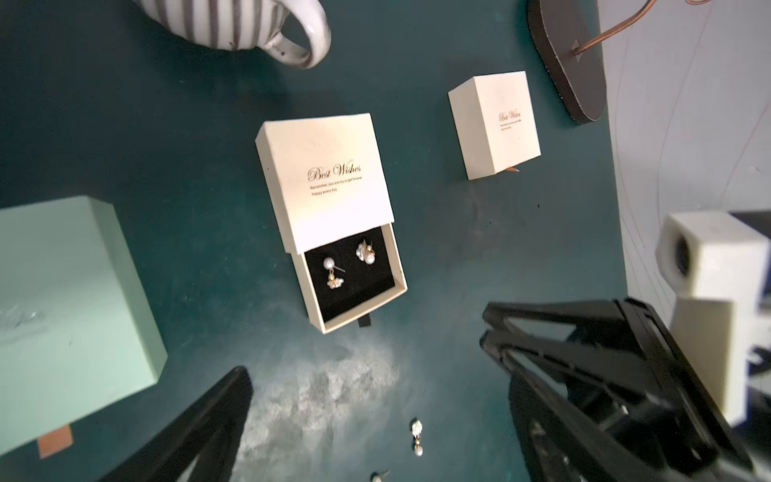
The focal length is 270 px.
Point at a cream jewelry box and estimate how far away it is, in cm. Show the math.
Position in the image: (325, 166)
Edge pixels: (311, 119), (357, 319)
Size in pixels = √((357 − 311)² + (319 − 119)²) = 205 px
True size ≈ 13.2 cm
Depth = focal length × true size ÷ size in pixels = 270 × 13.2 ÷ 205 = 17.4 cm
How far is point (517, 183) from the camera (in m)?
0.35
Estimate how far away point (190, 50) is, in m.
0.17
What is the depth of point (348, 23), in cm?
22.9
